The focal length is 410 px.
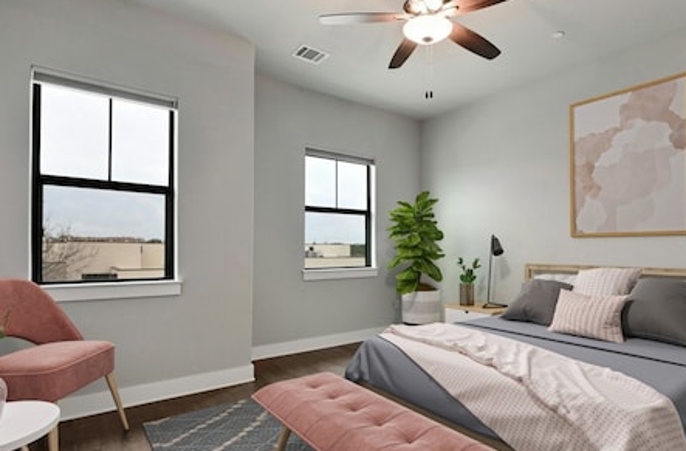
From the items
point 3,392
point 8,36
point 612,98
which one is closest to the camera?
point 3,392

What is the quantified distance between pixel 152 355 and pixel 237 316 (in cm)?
68

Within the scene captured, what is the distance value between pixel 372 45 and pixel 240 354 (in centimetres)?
288

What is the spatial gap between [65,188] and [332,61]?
239 centimetres

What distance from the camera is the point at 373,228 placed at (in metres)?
5.09

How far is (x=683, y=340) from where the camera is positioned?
2.25 m

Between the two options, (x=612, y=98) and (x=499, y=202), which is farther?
(x=499, y=202)

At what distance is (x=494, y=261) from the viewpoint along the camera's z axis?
4443mm

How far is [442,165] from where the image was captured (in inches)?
204

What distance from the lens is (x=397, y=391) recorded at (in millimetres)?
2248

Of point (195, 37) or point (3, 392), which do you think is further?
point (195, 37)

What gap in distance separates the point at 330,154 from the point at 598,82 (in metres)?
2.80

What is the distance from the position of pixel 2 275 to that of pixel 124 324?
75 centimetres

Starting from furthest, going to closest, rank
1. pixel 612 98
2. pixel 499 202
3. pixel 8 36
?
pixel 499 202
pixel 612 98
pixel 8 36

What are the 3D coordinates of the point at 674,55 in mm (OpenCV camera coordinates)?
(2648, -1357, 3052)

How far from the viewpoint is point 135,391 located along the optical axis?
3090 mm

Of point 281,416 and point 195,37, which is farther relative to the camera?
point 195,37

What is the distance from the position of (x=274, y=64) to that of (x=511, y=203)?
2806 millimetres

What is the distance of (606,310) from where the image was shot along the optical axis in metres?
2.52

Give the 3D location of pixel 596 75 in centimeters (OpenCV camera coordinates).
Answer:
(232, -137, 355)

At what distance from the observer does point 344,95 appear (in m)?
4.77

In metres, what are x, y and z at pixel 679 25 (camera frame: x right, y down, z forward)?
(2.60, -1.54, 2.96)

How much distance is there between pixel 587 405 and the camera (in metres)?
1.46
